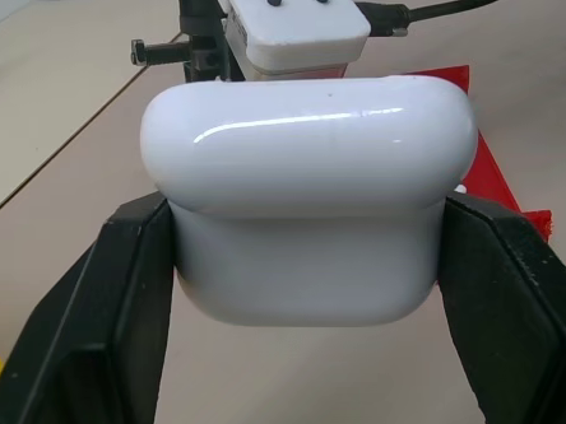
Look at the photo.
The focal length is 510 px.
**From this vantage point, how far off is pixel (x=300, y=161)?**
0.076 m

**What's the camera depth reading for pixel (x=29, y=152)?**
0.374 m

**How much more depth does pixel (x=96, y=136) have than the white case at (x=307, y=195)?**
0.296 m

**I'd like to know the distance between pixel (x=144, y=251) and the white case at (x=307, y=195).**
0.026 m

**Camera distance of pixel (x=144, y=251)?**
0.076 m

